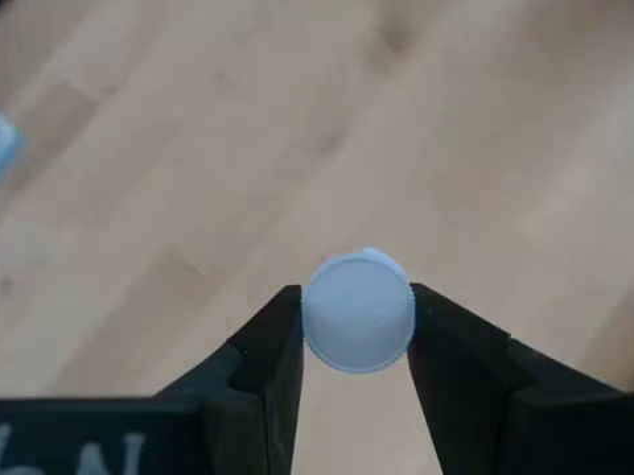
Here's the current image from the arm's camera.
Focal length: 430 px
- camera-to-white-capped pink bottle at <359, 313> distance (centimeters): 9.3
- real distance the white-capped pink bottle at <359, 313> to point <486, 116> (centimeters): 27.1
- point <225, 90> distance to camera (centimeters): 29.2
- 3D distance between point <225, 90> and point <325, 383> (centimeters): 21.5
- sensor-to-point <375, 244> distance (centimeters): 30.0
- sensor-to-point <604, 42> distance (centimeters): 32.8
